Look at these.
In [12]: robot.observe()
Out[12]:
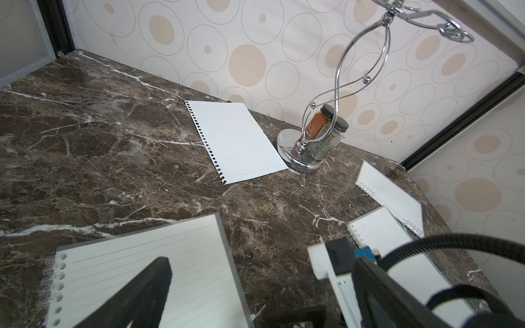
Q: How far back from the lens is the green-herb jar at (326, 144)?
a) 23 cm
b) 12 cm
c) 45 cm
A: c) 45 cm
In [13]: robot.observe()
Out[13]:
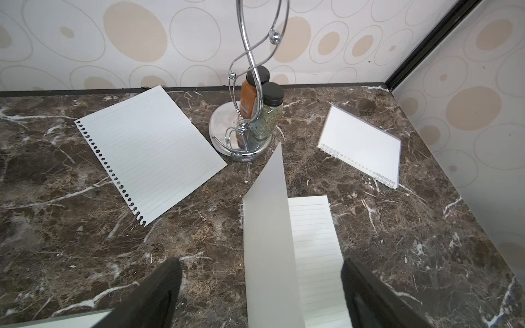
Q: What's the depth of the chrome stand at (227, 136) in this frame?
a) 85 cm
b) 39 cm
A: b) 39 cm
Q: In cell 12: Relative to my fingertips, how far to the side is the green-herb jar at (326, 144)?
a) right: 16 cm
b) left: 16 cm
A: a) right: 16 cm
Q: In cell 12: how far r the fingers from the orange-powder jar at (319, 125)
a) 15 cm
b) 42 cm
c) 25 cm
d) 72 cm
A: b) 42 cm
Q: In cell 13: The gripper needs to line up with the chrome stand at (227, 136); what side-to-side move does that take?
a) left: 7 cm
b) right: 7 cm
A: a) left: 7 cm
